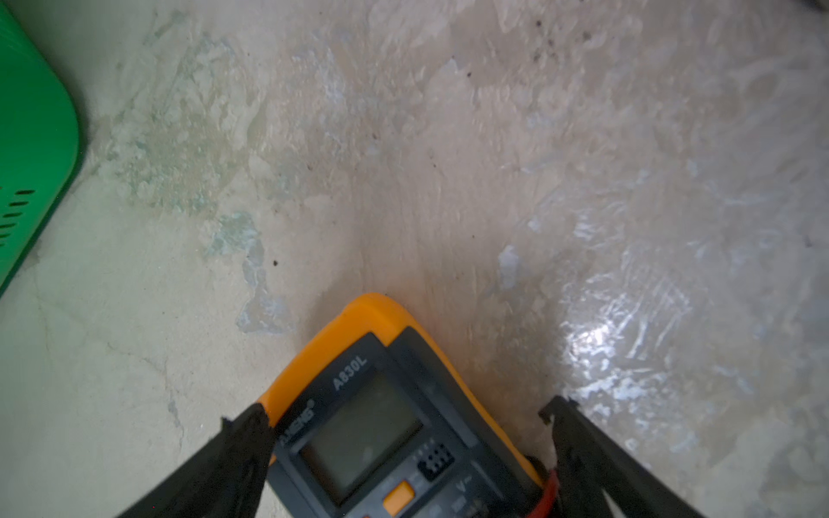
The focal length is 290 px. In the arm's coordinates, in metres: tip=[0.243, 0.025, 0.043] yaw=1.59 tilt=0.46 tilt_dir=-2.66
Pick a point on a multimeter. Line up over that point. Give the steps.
Multimeter: at (393, 445)
Where the gripper would land: (410, 423)
Gap right in the picture ~ -0.004 m
Gap up in the picture ~ -0.004 m
Picture right, in the arm's axes = (cos(yaw), sin(yaw)) = (cos(1.59), sin(1.59)) = (-0.019, 1.000)
Picture up, in the arm's axes = (-sin(yaw), cos(yaw)) = (-1.000, -0.019)
Move = gap right * picture right + gap up * picture up = -0.004 * (-0.019, 1.000) + (-0.004) * (-1.000, -0.019) = (0.004, -0.004) m
Target = tip + move = (0.243, 0.025) + (0.004, -0.004) = (0.247, 0.021) m
Length of the move = sqrt(0.004**2 + (-0.004)**2) = 0.006 m
Lined up before moving (within 0.02 m)? 0.006 < 0.02, so yes
